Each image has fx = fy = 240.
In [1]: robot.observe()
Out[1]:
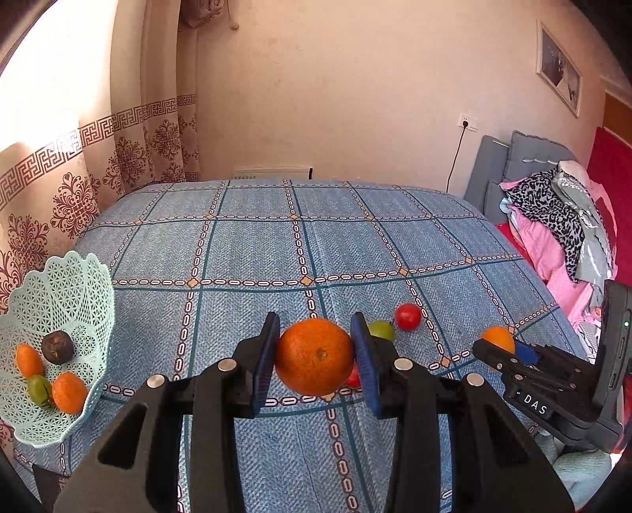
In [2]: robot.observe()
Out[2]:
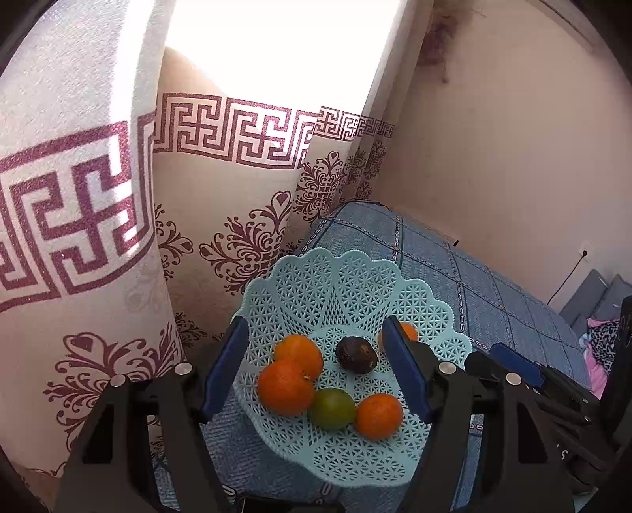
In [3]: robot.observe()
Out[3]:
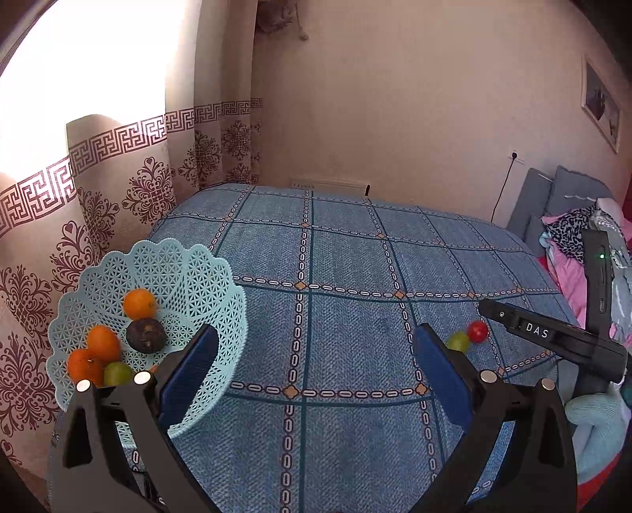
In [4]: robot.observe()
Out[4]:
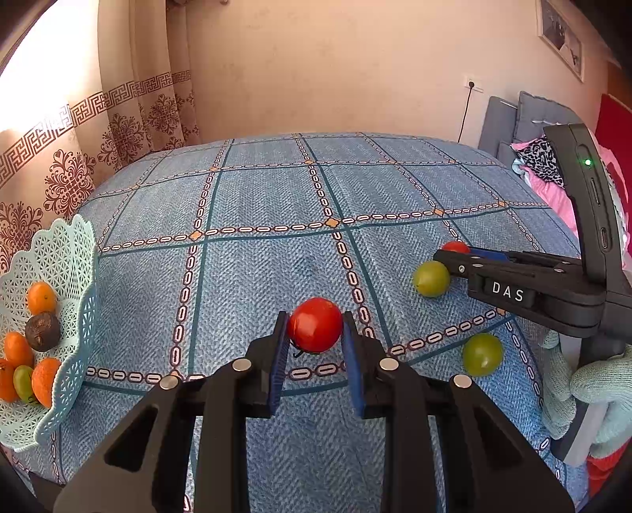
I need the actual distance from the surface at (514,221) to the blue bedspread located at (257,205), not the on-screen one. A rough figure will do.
about 33 cm
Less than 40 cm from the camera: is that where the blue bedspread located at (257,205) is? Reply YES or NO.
YES
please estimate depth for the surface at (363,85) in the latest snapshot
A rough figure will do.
about 96 cm
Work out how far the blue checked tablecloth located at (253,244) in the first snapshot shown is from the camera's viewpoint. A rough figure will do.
about 31 cm
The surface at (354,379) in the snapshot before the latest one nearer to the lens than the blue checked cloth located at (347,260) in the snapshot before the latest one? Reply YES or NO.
YES
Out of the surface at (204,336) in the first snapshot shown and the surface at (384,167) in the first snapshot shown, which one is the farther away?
the surface at (384,167) in the first snapshot shown
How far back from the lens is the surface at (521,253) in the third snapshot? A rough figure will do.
about 41 cm
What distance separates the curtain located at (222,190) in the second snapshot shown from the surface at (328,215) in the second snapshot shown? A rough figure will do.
about 25 cm
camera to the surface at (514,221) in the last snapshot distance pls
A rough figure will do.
about 24 cm
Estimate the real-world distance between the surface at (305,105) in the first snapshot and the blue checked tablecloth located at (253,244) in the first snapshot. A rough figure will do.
about 100 cm
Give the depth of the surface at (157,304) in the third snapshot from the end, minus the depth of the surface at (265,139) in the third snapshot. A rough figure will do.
-102 cm
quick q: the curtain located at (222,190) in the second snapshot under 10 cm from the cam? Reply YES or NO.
NO
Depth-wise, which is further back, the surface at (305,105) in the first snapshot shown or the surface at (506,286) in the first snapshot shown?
the surface at (305,105) in the first snapshot shown
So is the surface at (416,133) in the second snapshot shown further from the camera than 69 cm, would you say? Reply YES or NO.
YES
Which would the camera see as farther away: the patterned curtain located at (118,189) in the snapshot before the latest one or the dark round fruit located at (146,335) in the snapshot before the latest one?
the patterned curtain
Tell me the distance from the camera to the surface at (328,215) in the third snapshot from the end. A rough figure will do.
about 41 cm
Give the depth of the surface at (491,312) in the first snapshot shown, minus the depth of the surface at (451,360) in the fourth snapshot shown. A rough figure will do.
12 cm
